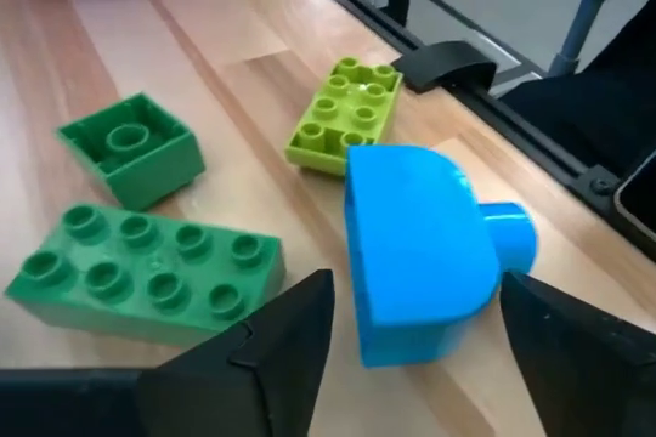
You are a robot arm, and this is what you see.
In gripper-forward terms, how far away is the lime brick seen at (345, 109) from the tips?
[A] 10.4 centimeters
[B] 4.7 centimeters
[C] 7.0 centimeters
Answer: C
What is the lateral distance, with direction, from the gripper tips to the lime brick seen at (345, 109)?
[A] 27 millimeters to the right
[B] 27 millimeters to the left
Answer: B
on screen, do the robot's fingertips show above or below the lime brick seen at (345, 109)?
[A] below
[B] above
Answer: A
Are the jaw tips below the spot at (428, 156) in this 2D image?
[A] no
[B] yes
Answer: B
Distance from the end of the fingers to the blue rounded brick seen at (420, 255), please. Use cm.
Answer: 1.2 centimeters.
